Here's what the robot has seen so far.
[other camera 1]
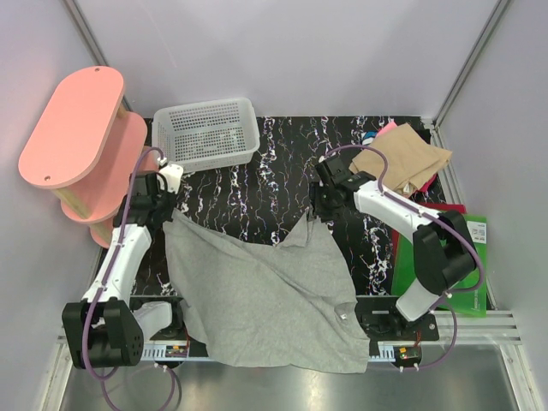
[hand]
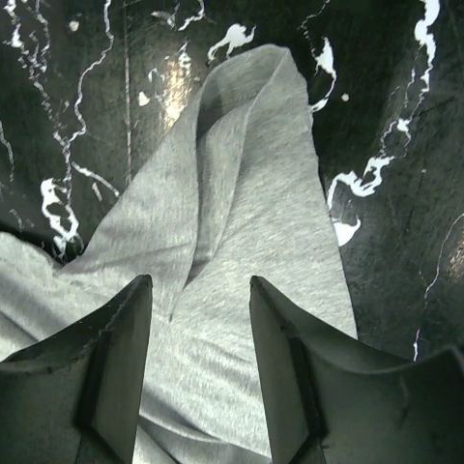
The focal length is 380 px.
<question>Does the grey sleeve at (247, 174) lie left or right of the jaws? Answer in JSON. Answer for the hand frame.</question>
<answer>{"value": "right"}</answer>
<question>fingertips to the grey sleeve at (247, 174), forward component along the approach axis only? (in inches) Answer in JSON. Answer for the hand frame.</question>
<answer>{"value_in": 2.6}</answer>
